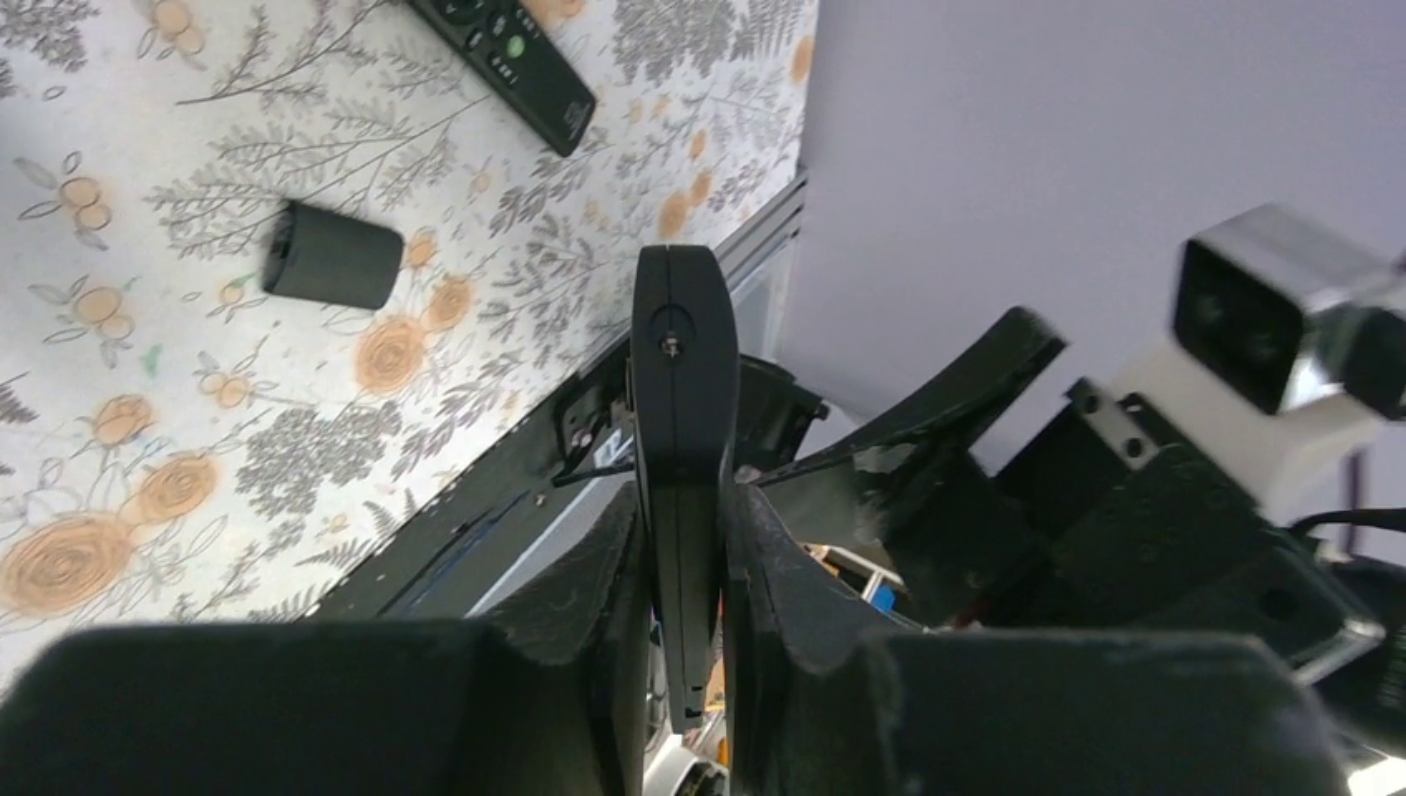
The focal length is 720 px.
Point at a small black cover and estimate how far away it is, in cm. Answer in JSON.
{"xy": [334, 257], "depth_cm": 29.3}
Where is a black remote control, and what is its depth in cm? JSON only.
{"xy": [504, 58], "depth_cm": 32.1}
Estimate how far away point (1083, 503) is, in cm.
22.2
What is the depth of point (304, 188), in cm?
27.8
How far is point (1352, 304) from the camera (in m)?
0.16
